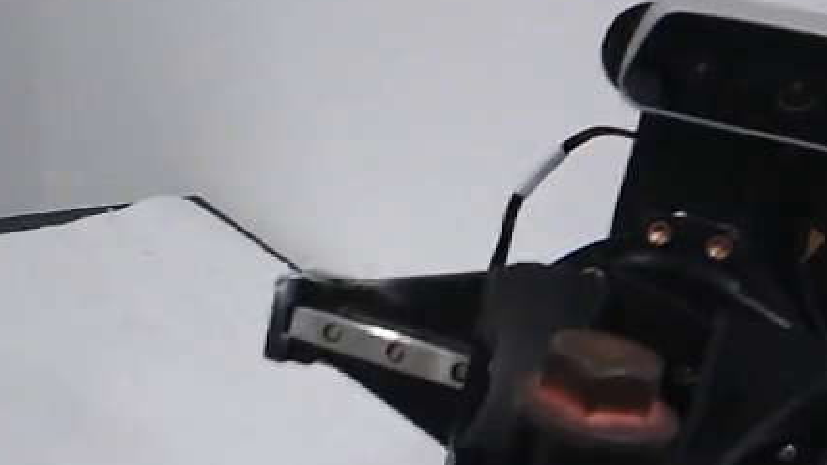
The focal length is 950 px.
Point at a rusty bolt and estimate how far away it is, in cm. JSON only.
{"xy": [606, 371], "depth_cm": 12.2}
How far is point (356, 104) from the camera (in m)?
0.795
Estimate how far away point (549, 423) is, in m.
0.119
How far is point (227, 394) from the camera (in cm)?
69.1
